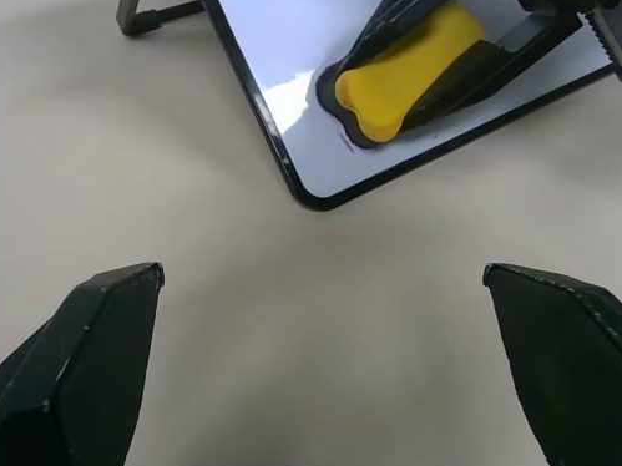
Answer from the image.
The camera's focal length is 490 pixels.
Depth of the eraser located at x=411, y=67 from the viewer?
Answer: I'd say 18.1 centimeters.
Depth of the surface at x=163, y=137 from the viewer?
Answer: I'd say 20.0 centimeters.
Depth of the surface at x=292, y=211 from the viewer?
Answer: I'd say 19.0 centimeters.
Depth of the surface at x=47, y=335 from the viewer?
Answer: I'd say 6.5 centimeters.
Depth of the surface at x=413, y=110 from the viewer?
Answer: I'd say 18.0 centimeters.
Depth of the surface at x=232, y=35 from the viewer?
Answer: I'd say 17.9 centimeters.
